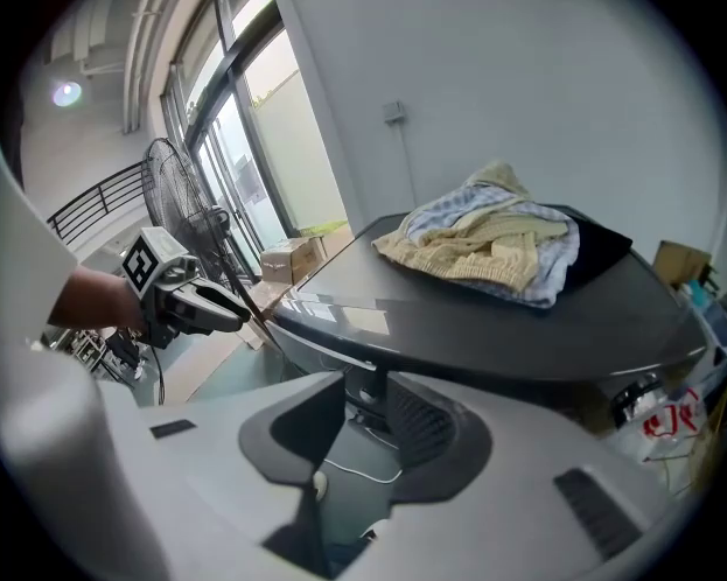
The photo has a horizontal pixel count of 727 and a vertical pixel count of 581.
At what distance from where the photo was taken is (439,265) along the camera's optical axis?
0.605ft

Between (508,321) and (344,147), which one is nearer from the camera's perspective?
(508,321)

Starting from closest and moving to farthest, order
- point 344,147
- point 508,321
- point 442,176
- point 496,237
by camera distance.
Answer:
point 508,321 → point 496,237 → point 442,176 → point 344,147

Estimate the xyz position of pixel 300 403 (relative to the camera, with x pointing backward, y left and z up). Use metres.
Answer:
(-0.069, 0.028, -0.050)

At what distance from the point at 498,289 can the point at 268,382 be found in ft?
4.869

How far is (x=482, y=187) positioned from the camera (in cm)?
26.4

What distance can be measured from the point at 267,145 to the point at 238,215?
100.5cm

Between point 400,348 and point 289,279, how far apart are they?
1.220 meters

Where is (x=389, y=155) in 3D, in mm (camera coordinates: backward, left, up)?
(-644, -109, 585)

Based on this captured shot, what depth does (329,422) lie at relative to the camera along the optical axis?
0.277 ft

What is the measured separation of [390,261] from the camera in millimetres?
283

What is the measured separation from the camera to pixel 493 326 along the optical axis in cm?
13.0

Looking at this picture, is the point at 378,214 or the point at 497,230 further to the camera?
the point at 378,214

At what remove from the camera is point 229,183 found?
1568mm

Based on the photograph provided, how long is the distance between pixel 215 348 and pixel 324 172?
213.8 centimetres

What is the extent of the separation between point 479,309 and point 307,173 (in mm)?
1493

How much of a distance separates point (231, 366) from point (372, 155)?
195.5cm

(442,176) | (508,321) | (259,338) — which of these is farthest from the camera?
(259,338)

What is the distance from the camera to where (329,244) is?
4.435 ft

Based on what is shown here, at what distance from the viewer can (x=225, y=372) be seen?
51.59 inches

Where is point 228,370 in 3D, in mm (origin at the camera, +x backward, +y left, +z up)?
(-1326, 1255, -746)

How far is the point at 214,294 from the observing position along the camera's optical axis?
0.237 m

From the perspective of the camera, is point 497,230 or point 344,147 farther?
point 344,147
